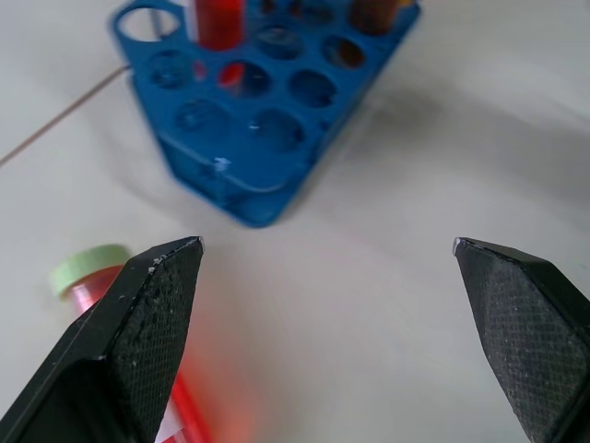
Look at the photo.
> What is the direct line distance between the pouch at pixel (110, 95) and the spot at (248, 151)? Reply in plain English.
I don't see any pouch in this image.
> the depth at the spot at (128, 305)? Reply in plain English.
Somewhere near 0.062 m.
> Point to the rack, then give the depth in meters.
(231, 157), 0.169 m
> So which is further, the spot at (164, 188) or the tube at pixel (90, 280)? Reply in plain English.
The more distant is the spot at (164, 188).
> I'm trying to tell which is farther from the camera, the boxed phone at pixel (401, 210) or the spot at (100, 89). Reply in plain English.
I don't see the boxed phone anywhere in the frame.
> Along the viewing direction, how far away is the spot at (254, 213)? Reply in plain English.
Around 0.202 m.
